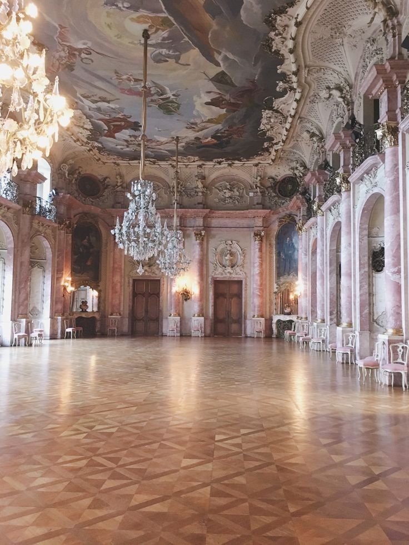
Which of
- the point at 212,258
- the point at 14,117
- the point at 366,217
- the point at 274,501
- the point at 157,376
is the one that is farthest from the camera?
the point at 212,258

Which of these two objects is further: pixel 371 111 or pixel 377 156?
pixel 371 111

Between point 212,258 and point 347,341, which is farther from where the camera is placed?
point 212,258

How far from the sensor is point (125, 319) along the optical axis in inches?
847

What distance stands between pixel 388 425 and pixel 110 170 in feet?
63.5

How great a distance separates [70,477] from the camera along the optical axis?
3.58 metres

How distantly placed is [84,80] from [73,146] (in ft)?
19.9

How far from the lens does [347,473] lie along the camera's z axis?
3.76 meters

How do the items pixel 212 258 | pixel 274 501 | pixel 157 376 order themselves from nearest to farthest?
pixel 274 501, pixel 157 376, pixel 212 258

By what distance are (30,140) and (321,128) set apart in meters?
12.3

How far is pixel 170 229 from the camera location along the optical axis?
21969mm

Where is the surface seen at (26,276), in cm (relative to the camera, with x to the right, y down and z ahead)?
(-642, 14, 1591)

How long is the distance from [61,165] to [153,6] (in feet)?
36.3

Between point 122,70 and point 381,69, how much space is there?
746cm

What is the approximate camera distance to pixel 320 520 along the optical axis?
290 centimetres

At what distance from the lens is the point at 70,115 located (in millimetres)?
5621

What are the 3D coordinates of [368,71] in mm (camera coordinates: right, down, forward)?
(3537, -4321, 9477)

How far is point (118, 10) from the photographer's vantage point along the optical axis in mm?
10047

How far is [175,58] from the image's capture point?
1214 centimetres

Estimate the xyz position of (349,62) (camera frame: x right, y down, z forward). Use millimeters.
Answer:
(3794, -5506, 11531)

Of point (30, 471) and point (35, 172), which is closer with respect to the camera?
point (30, 471)

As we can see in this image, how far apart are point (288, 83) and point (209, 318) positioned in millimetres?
11726

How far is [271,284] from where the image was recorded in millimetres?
21484
